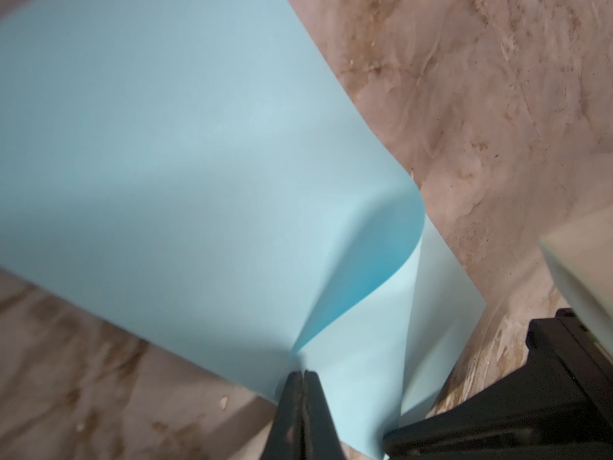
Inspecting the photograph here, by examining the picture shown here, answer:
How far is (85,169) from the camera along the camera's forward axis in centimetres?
6.1

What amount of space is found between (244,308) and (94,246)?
4.3 cm

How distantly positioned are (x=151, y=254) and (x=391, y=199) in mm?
92

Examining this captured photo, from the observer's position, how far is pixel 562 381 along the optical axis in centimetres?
9.7

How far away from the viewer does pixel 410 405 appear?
0.130m

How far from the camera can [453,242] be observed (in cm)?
14.0

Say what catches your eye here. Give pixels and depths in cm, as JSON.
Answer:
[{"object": "paper", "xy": [181, 160], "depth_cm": 7.1}]

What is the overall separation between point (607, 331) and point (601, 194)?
11.62 inches

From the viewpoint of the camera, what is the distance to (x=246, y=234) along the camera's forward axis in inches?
3.21

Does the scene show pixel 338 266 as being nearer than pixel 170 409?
No

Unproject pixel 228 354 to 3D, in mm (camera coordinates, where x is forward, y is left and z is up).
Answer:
(81, 25, -37)

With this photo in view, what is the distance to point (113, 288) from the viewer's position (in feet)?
0.214

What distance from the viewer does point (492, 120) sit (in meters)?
0.150

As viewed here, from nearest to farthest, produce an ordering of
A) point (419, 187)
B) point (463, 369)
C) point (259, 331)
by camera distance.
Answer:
1. point (259, 331)
2. point (419, 187)
3. point (463, 369)

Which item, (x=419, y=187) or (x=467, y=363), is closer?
(x=419, y=187)

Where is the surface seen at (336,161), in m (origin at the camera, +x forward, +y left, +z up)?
(0.098, -0.011, 0.023)

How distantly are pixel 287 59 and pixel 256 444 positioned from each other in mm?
123

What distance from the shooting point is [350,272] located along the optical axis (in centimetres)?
10.4
